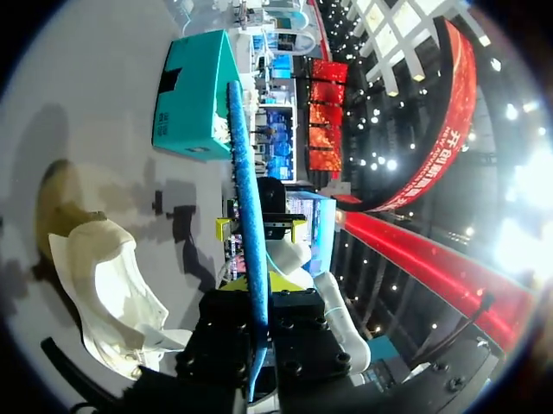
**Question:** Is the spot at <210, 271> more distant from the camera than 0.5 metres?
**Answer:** Yes.

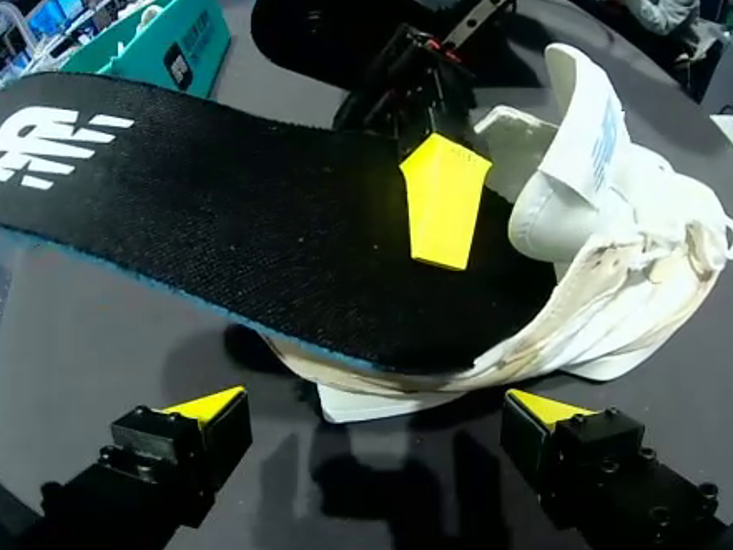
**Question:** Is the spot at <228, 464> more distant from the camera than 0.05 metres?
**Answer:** Yes.

